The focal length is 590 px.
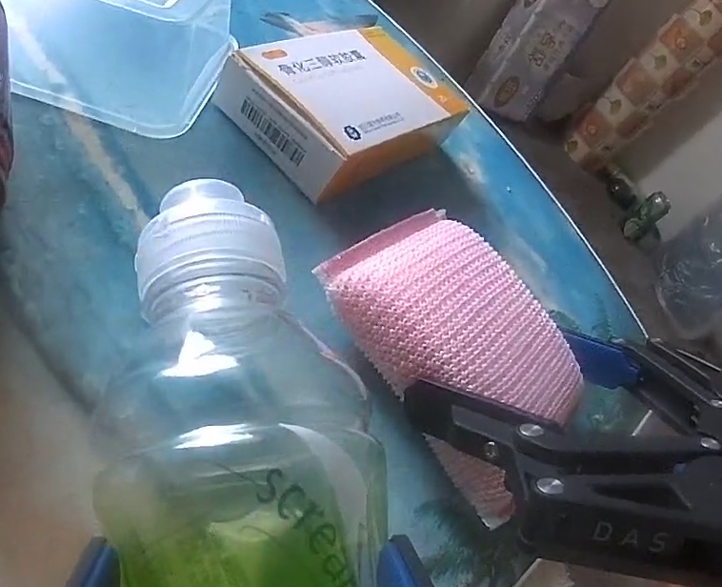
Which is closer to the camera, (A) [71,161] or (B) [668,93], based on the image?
(A) [71,161]

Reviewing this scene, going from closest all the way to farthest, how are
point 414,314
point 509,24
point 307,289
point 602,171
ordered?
1. point 414,314
2. point 307,289
3. point 509,24
4. point 602,171

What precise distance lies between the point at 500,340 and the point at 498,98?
135.8 centimetres

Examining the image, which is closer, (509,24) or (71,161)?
(71,161)

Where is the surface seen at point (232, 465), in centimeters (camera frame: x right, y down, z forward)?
(-2.3, 3.1, 10.3)

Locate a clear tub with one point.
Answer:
(123,39)

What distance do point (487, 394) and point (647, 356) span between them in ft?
0.272

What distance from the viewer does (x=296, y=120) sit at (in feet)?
0.754

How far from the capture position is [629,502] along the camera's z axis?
12.7cm

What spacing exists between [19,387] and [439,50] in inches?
56.14

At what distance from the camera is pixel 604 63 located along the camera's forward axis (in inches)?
59.20

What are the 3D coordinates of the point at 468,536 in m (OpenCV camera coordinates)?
(0.042, 0.087, 0.201)

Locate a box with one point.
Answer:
(342, 106)

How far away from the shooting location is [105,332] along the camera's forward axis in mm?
172

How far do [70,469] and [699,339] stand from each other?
5.613 ft

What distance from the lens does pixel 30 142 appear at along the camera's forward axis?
198 mm

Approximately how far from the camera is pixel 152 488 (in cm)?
10.0

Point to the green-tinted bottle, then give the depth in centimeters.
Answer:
[247,563], 9.6 centimeters

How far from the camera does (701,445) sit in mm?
152

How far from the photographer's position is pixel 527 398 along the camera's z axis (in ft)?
0.681
